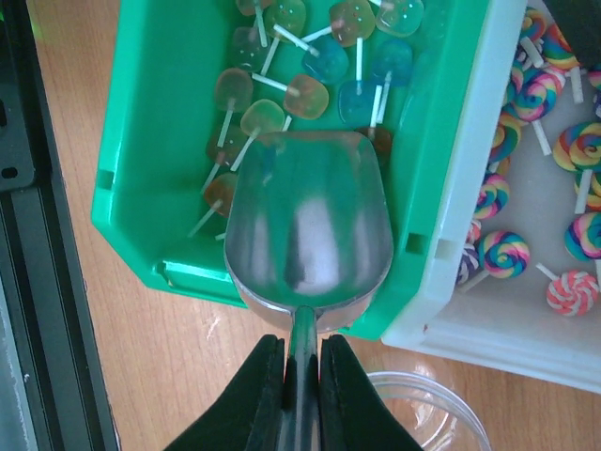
Camera distance of the shiny metal scoop at <311, 225>?
11.6 centimeters
how about the spot at <98, 399>, is it farther than 10 centimeters from the camera
(yes/no)
Yes
Now find how far the shiny metal scoop at <311, 225> is from the spot at <377, 198>.
2.6 centimeters
How far apart, point to point, are the spot at <77, 273> and the spot at <98, 399>?
8.3 centimeters
How far off is the spot at <238, 312> from whoever took this picture?
21.5 centimeters
